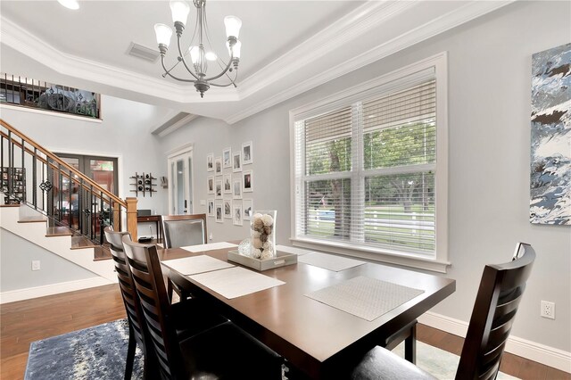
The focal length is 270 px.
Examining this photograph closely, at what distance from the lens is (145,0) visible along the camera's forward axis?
7.04 feet

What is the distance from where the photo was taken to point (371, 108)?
2.70 metres

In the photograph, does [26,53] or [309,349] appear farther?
[26,53]

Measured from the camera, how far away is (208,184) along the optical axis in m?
5.38

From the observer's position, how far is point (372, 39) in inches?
93.7

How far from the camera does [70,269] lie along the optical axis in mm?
3418

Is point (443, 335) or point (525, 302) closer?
point (525, 302)

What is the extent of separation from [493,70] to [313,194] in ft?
6.74

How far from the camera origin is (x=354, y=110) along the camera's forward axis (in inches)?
112

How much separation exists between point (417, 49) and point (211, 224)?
172 inches

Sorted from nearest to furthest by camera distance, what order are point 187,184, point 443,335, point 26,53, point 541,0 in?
point 541,0, point 443,335, point 26,53, point 187,184

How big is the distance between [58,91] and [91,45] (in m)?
4.70

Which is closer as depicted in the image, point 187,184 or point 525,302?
point 525,302

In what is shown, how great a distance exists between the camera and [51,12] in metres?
2.27

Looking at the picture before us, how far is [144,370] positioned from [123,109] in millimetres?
7197

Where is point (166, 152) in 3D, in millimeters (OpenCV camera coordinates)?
(-3193, -1016, 7113)

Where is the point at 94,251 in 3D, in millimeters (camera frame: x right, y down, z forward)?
(-2610, 846, 3619)

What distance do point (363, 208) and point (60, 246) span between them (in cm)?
374

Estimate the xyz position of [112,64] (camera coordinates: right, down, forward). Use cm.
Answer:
(-203, -148, 313)

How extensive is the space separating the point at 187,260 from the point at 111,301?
2058 millimetres

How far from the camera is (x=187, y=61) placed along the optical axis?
3.17 metres

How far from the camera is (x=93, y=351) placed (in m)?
2.01

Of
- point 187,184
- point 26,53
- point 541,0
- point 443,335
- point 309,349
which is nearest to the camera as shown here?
point 309,349
